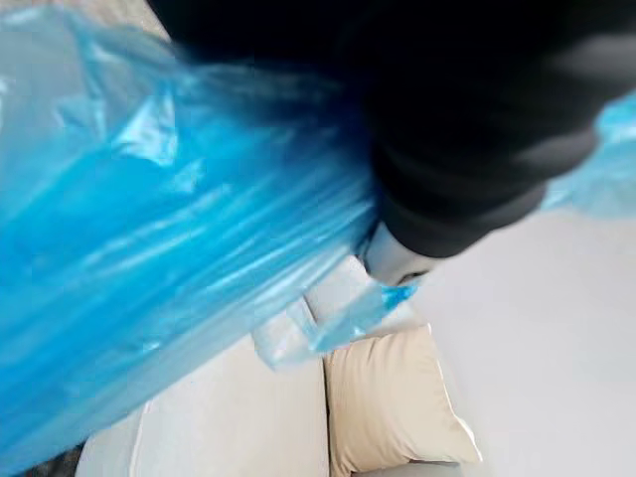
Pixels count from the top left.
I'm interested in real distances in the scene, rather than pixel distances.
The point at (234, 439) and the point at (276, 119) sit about 512 mm from each other.
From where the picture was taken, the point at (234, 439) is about 447 mm away.
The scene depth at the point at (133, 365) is 71 mm.
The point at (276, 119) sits 64 mm from the camera.
